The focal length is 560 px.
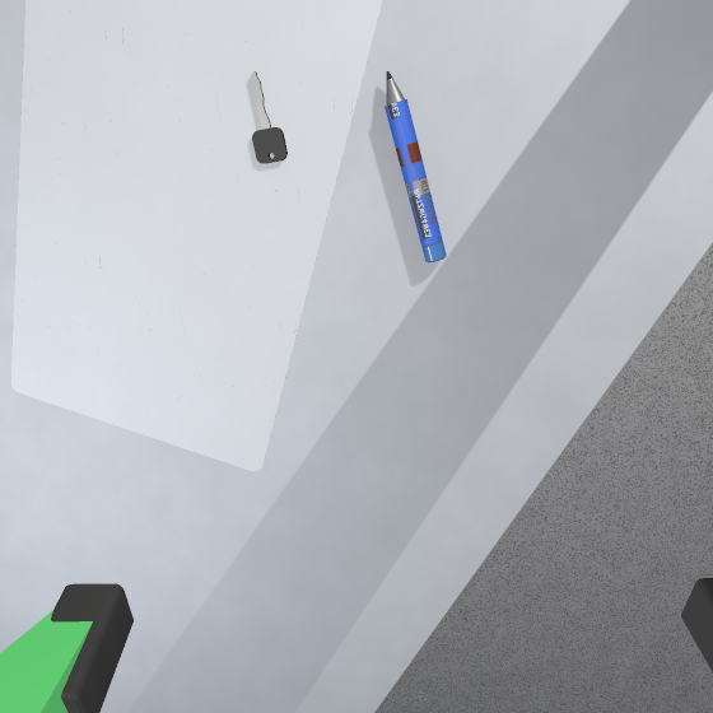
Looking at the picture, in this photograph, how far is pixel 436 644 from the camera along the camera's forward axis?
166.4 centimetres

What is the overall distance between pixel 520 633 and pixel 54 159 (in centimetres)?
166.9

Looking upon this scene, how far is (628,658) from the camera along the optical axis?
157.5 cm

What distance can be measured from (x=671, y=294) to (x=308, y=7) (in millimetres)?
291

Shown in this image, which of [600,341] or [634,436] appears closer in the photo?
[600,341]

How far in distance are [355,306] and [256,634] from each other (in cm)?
34.3

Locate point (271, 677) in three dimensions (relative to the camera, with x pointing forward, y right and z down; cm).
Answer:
(55.2, -8.4, 31.7)

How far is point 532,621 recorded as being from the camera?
157.9 cm

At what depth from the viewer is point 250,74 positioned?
0.356m

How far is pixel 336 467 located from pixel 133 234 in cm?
23.5

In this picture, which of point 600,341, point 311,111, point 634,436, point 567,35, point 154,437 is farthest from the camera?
point 634,436

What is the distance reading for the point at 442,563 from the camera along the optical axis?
0.470 m

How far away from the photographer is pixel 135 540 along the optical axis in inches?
20.22

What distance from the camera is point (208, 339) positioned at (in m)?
0.428

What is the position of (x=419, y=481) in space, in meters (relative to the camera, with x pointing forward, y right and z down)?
(0.445, 0.050, 0.100)

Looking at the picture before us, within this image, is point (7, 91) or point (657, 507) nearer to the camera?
point (7, 91)

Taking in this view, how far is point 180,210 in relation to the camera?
39.5 cm
